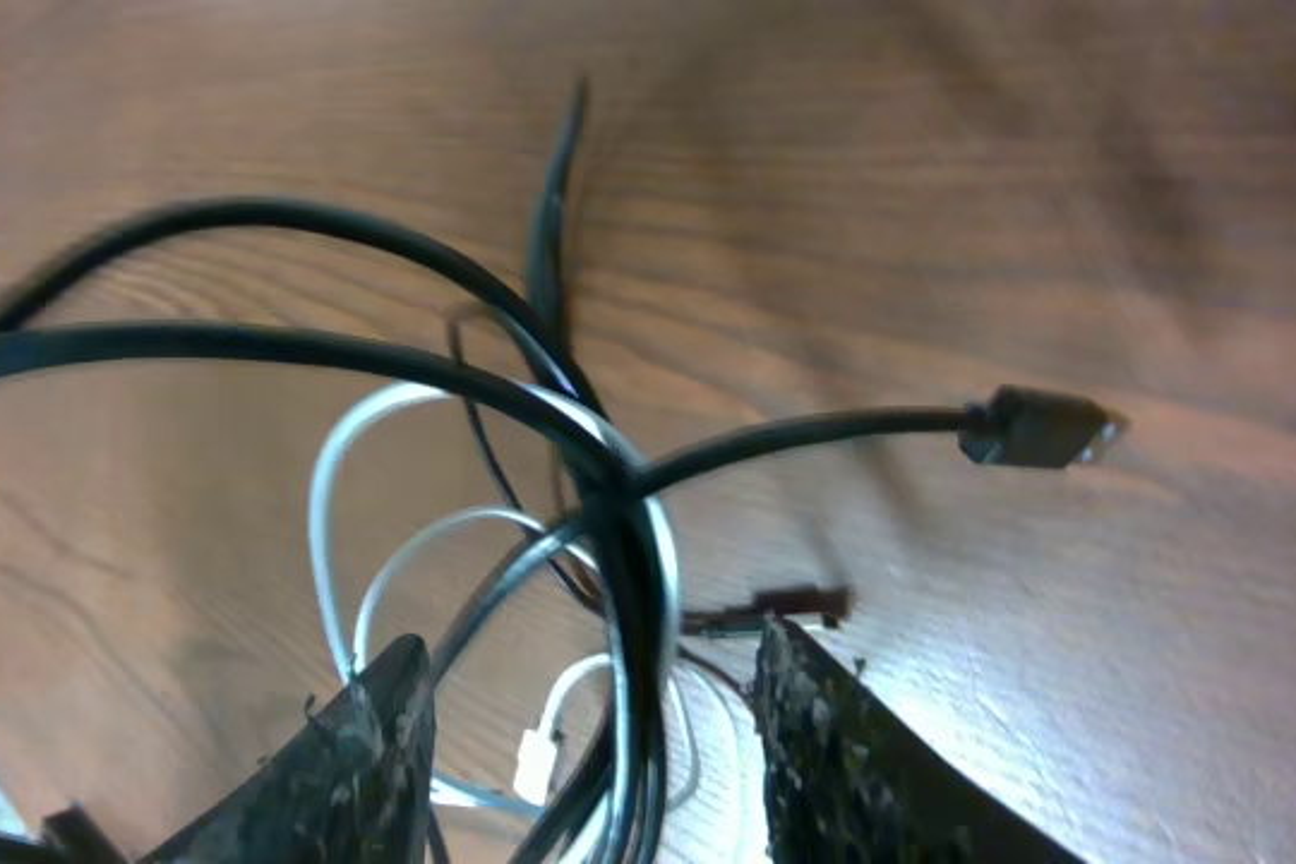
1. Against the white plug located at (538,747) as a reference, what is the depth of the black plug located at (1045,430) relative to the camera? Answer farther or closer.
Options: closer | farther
closer
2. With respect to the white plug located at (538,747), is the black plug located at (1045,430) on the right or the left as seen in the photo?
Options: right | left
right
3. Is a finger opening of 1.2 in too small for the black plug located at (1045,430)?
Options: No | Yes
No
